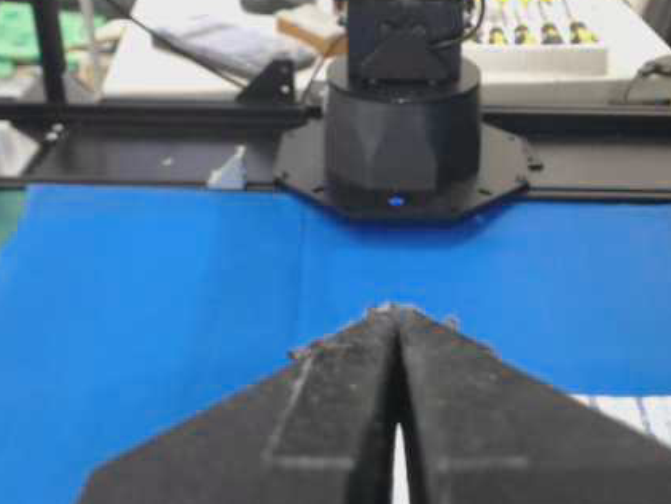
Measure pixel 309,276 to pixel 549,240, straight line. In mm, please. Approximately 184 millimeters.
whether pixel 549,240 is farther from the viewer than pixel 493,150 No.
What's the range from the camera to pixel 309,276 (mm)? Approximately 729 millimeters.
